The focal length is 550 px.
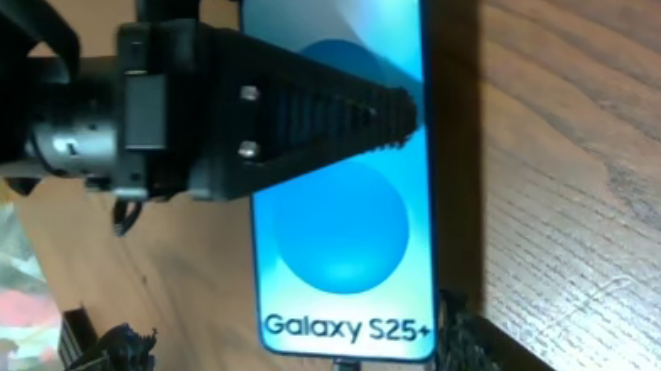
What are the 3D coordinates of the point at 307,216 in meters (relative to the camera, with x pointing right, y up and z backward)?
(-0.010, -0.013, -0.225)

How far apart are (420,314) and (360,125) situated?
3.00 inches

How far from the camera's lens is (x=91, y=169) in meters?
0.219

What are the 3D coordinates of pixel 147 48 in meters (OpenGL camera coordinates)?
(-0.063, 0.047, -0.181)

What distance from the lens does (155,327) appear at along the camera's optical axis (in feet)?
1.474

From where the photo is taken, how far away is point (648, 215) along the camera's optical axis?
18.5 centimetres

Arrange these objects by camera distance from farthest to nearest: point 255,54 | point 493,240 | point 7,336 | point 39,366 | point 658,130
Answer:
point 39,366, point 7,336, point 493,240, point 255,54, point 658,130

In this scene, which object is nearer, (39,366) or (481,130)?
(481,130)

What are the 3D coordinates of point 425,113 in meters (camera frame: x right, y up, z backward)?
(0.035, 0.027, -0.210)

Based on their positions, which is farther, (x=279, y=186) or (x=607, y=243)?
(x=279, y=186)

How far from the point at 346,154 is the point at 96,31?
411 millimetres

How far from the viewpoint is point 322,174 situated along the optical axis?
0.729 ft

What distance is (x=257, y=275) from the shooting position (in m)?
0.235

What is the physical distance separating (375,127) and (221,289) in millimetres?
210

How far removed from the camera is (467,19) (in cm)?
22.5

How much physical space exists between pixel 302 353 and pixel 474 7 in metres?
0.157

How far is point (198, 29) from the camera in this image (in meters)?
0.188

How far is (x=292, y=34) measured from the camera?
0.715 feet

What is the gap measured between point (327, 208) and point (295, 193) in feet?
0.048

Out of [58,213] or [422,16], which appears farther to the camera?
[58,213]

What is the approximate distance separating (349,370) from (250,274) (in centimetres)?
12.7

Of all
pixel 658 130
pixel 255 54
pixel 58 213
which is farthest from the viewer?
pixel 58 213

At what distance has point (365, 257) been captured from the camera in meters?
0.222
